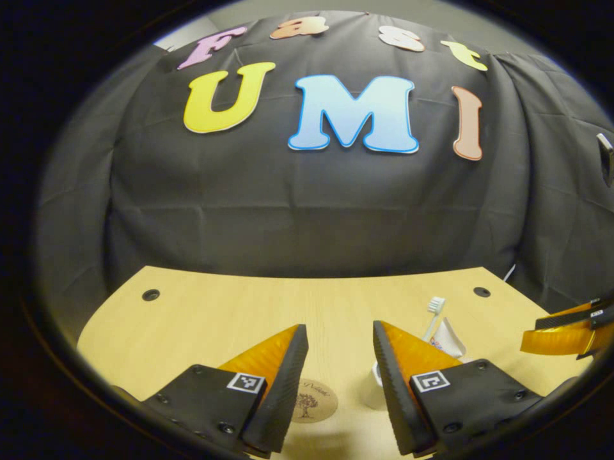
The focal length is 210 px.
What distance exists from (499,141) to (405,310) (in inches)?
35.59

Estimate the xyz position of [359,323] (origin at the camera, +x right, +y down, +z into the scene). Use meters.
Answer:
(0.100, 0.217, 0.360)

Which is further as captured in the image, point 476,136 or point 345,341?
point 476,136

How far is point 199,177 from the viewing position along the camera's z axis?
64.3cm

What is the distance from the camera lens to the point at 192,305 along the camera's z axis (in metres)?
0.390

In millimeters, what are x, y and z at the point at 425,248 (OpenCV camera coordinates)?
(447, 80, 675)

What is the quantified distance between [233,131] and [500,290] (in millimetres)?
1078

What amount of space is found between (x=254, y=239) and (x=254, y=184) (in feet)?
0.708

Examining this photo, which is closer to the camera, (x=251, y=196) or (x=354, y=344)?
(x=354, y=344)

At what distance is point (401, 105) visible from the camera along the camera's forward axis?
0.530 m

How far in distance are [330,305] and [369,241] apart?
33.7 centimetres

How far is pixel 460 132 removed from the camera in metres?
0.520

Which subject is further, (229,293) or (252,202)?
(252,202)

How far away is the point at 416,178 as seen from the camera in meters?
0.604

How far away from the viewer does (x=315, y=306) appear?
421 mm

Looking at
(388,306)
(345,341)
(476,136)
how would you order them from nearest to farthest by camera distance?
(345,341) < (388,306) < (476,136)

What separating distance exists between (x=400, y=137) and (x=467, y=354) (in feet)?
2.405

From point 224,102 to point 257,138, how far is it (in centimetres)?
25.1

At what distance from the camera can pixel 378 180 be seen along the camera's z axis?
62.2 cm

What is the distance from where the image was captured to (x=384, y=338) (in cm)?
10.4

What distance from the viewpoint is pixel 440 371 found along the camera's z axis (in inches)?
2.09

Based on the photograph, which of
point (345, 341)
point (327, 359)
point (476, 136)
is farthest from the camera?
point (476, 136)

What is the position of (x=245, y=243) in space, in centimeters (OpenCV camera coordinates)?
(-22.0, 5.4, 70.0)
